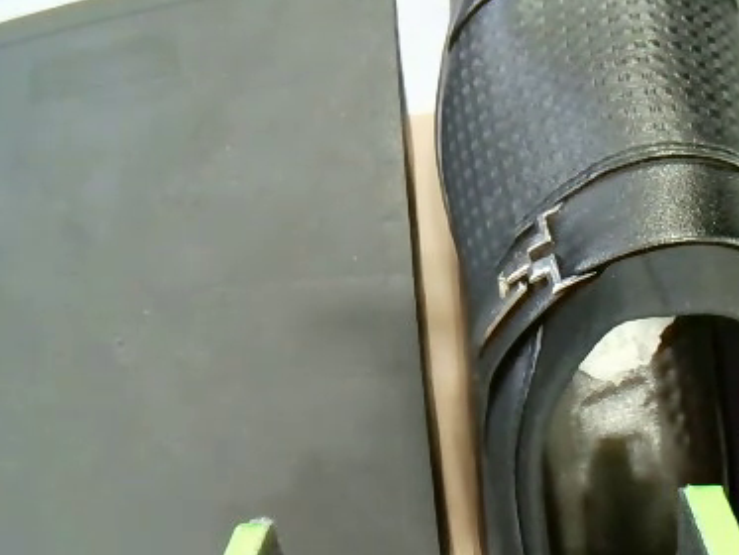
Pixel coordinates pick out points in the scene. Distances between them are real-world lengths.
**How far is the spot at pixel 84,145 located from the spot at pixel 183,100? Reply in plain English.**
The spot at pixel 183,100 lies at a distance from the spot at pixel 84,145 of about 1.6 inches.

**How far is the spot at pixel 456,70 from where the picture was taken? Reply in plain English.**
Along the camera's viewing axis, the spot at pixel 456,70 is 8.1 inches out.

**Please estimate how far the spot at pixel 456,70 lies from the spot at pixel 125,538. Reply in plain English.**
The real-world distance between the spot at pixel 456,70 and the spot at pixel 125,538 is approximately 7.8 inches.

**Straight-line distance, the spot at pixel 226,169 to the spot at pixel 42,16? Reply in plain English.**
Straight-line distance, the spot at pixel 226,169 to the spot at pixel 42,16: 3.9 inches.

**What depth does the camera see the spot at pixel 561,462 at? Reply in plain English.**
The scene depth at the spot at pixel 561,462 is 7.7 inches.

